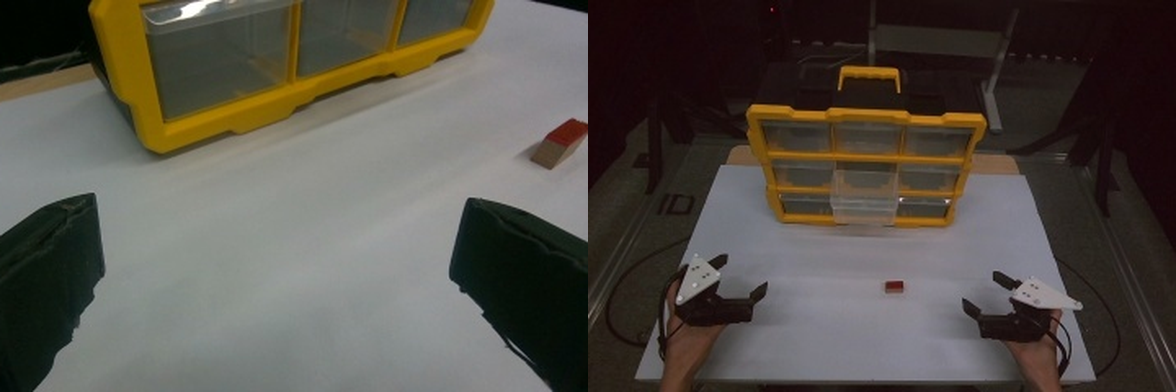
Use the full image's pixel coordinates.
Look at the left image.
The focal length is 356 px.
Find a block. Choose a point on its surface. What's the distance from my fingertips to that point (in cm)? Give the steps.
Where the fingertips would meet: pixel (273, 219), depth ~ 11.4 cm
Block: pixel (560, 142), depth ~ 24.3 cm
Ahead = object depth - fingertip depth = 24.3 - 11.4 = 12.9 cm
Right of the fingertips ~ 21.0 cm
Down from the fingertips ~ -4.4 cm
Total distance = sqrt(ahead**2 + right**2 + down**2) = sqrt(12.9**2 + 21.0**2 + (-4.4)**2) = 25.0 cm
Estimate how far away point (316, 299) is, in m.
0.188
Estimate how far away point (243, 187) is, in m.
0.254
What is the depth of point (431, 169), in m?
0.262
